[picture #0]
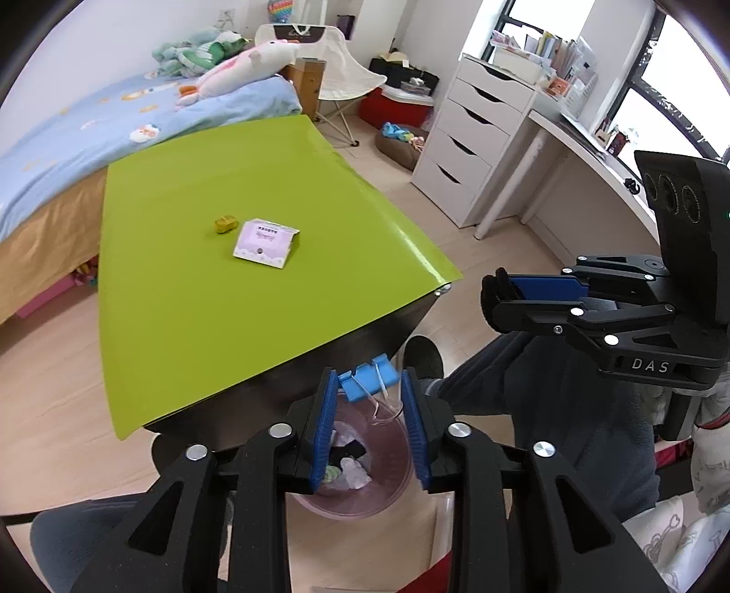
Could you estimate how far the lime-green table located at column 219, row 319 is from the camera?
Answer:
Around 258 millimeters
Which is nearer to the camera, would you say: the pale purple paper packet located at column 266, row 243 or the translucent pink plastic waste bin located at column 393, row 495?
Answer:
The pale purple paper packet
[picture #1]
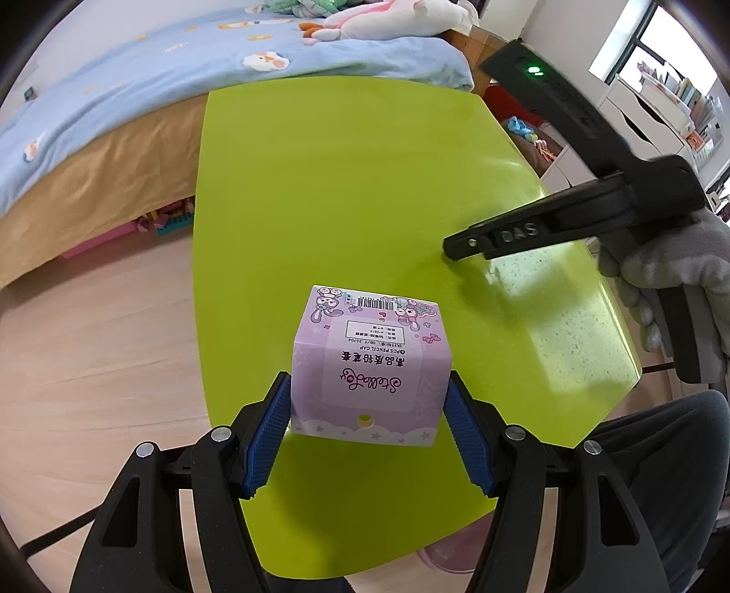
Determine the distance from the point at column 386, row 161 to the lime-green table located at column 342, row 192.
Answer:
Around 72 millimeters
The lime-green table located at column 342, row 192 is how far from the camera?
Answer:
Around 235 millimeters
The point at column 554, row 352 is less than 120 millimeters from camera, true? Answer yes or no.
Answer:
No
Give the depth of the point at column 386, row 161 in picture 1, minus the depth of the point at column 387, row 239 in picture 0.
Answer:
-119 millimeters
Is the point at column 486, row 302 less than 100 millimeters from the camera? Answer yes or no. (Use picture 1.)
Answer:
No
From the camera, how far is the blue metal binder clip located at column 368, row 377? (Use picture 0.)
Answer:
Around 124 millimeters
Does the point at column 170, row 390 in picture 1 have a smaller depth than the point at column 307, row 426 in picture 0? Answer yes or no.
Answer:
No
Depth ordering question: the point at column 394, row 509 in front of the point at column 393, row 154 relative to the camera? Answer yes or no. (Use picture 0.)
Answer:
Yes
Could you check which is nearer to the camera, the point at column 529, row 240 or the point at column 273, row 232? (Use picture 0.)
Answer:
The point at column 273, row 232
